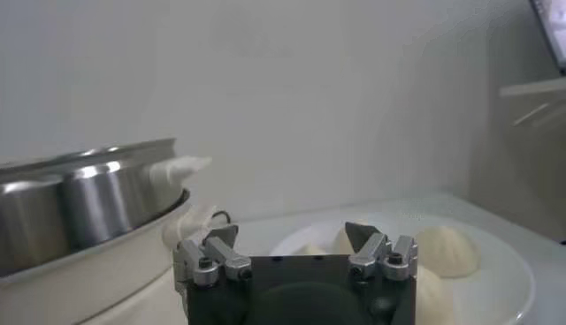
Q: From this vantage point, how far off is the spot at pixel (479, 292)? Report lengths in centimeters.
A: 33.0 centimeters
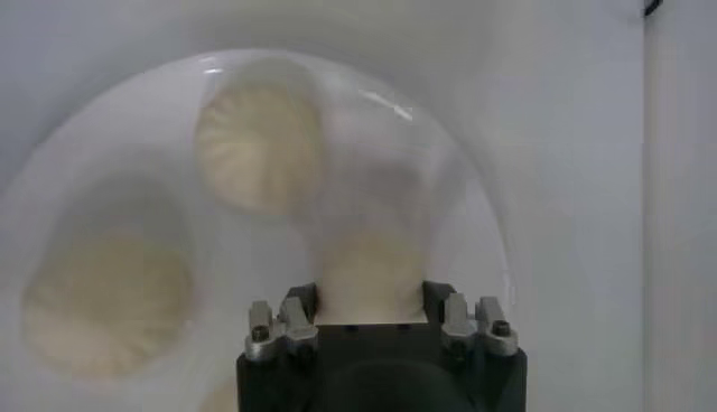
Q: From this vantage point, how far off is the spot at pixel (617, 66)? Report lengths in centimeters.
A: 31.6 centimeters
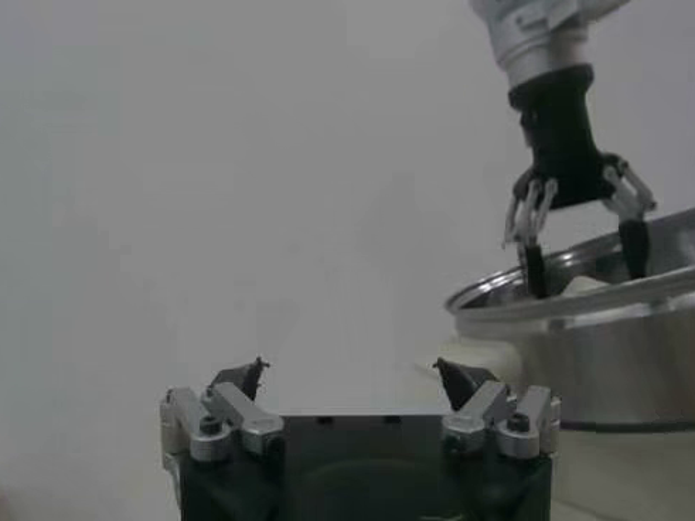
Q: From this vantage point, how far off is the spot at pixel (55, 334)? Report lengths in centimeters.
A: 56.8 centimeters
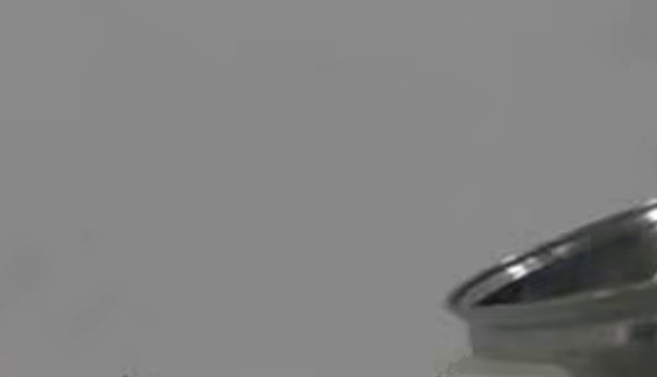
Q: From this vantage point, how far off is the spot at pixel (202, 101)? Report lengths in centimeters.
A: 60.4 centimeters
